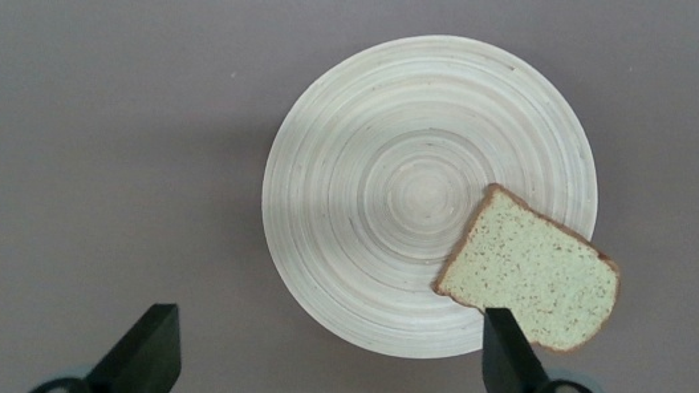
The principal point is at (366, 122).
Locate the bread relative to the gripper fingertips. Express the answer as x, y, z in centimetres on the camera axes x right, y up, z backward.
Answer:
(14.9, -6.4, -29.8)
